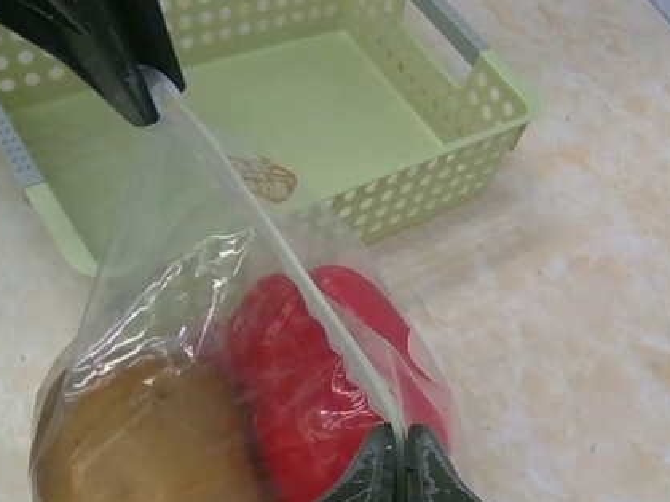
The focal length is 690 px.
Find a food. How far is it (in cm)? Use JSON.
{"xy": [147, 496], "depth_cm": 19.2}
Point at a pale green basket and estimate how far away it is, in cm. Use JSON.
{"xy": [321, 78], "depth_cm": 52.1}
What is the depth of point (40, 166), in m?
0.425
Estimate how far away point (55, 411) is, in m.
0.203
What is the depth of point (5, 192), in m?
0.413
